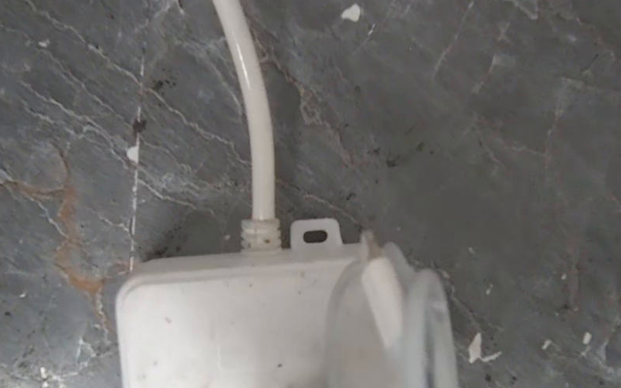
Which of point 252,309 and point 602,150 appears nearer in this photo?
point 252,309

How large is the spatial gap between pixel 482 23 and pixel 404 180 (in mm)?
53

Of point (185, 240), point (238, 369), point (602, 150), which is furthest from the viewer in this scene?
point (602, 150)

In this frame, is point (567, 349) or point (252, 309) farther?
point (567, 349)

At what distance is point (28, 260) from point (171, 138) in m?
0.05

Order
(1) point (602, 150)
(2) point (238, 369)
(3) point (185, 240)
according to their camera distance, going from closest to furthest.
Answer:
(2) point (238, 369), (3) point (185, 240), (1) point (602, 150)

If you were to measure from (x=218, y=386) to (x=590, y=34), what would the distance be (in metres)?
0.16

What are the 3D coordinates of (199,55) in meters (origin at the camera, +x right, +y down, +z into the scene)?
(-0.033, -0.037, 0.158)

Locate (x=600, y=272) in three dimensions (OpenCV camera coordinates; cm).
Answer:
(10.1, 2.6, 18.2)

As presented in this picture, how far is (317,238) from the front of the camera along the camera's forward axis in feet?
0.54

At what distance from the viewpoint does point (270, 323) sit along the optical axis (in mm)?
140

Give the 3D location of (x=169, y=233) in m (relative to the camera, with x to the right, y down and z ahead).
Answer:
(-0.043, 0.012, 0.158)

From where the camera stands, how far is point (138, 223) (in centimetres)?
15.7

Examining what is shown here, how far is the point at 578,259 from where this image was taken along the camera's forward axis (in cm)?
18.0

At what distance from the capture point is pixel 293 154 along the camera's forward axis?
16.4cm

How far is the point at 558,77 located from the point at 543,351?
8.7cm

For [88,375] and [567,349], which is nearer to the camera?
[88,375]

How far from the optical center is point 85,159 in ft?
0.51

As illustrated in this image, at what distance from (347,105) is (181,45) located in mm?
52

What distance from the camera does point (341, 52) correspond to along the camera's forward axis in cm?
16.5

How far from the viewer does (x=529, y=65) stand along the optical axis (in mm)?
175

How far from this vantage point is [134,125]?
6.14 inches

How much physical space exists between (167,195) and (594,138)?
0.464 feet
